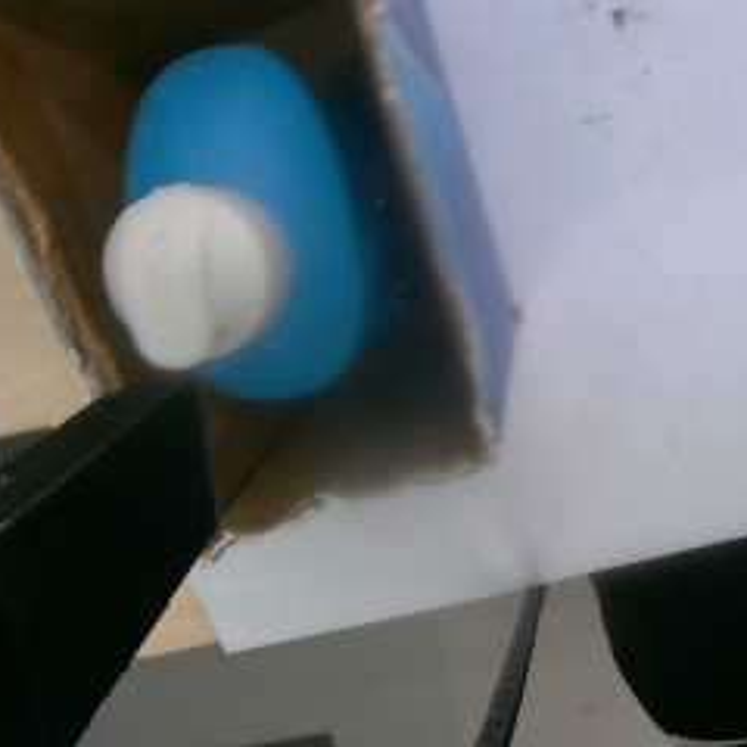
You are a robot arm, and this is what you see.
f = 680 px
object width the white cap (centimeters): 3.3
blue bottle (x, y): (259, 219)
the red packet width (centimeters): Can't see any red packet
